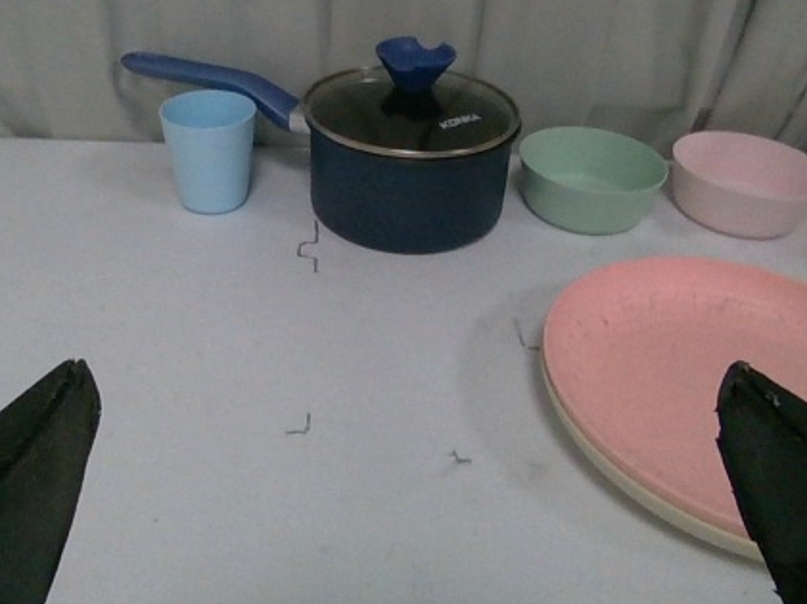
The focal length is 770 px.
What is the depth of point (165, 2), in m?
0.64
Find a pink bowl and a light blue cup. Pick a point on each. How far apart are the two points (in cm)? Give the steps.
Pink bowl: at (771, 171), depth ≈ 66.5 cm
Light blue cup: at (209, 123), depth ≈ 63.9 cm
Gap across the image ≈ 48.8 cm
Depth gap = 66.5 - 63.9 = 2.6 cm
Straight-line distance = √(gap across the image² + depth gap²) = √(48.8² + 2.6²) = 48.9 cm
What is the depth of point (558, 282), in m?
0.56
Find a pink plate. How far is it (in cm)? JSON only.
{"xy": [643, 334], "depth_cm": 49.8}
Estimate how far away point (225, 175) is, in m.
0.61
